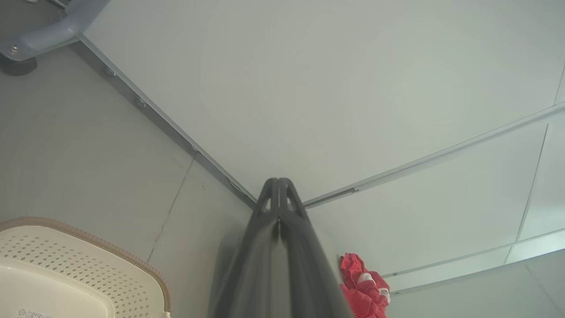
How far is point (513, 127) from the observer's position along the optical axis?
75.5cm

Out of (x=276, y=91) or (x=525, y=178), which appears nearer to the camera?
(x=276, y=91)

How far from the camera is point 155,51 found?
56.4 cm

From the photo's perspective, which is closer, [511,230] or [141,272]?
[141,272]

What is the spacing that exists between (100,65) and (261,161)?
1.940 feet

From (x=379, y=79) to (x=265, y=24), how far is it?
362 mm

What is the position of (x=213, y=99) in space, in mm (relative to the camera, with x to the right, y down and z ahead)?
(-219, -214, 664)

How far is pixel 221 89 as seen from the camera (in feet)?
2.118

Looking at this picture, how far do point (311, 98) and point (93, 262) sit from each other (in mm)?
646

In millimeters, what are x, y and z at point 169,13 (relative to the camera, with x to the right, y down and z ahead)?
(-280, -378, 507)

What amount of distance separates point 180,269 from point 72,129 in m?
0.448

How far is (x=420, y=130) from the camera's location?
77.2cm

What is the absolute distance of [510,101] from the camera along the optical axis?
2.283ft

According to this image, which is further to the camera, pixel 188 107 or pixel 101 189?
pixel 188 107

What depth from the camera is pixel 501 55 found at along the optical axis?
0.593 m

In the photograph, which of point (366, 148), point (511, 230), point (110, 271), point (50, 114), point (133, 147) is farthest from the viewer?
point (511, 230)

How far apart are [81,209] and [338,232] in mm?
1131

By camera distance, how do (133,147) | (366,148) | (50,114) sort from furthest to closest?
1. (366,148)
2. (133,147)
3. (50,114)

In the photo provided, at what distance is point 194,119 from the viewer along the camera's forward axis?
2.334ft

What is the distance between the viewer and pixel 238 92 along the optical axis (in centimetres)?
65.1

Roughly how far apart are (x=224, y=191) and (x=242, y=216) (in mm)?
144

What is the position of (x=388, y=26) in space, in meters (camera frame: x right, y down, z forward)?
(0.269, -0.365, 0.542)

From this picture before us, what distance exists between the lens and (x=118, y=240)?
0.485 meters
